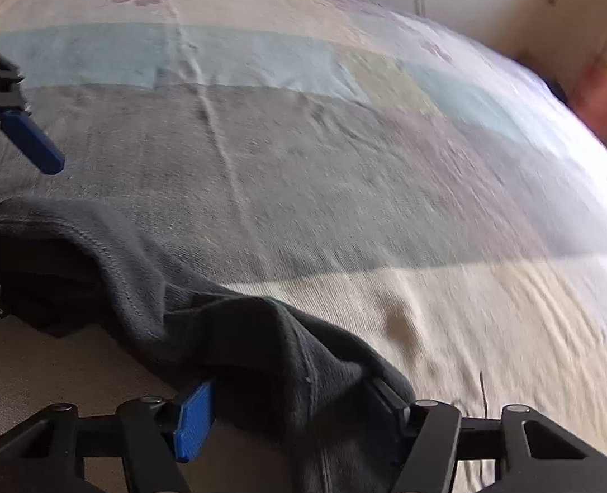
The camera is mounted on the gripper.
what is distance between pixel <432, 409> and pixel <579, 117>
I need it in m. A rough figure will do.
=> ~2.41 m
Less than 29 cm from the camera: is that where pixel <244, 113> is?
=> no
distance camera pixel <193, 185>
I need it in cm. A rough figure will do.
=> 28 cm from the camera.
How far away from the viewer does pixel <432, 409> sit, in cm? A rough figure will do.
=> It's 9 cm away.
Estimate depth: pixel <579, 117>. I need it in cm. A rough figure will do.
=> Looks like 183 cm.
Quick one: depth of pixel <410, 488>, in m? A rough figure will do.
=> Somewhere near 0.06 m.
